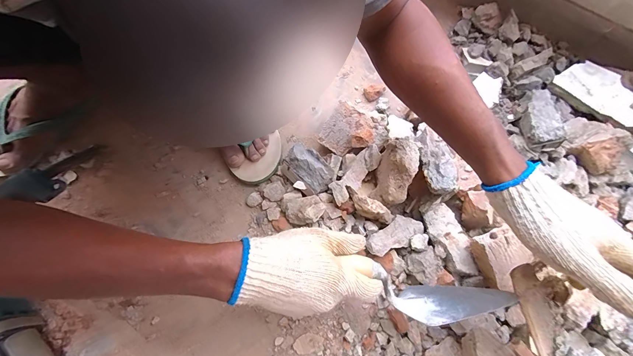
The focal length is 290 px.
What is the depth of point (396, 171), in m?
0.451
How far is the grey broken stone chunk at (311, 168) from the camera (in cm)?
50.5
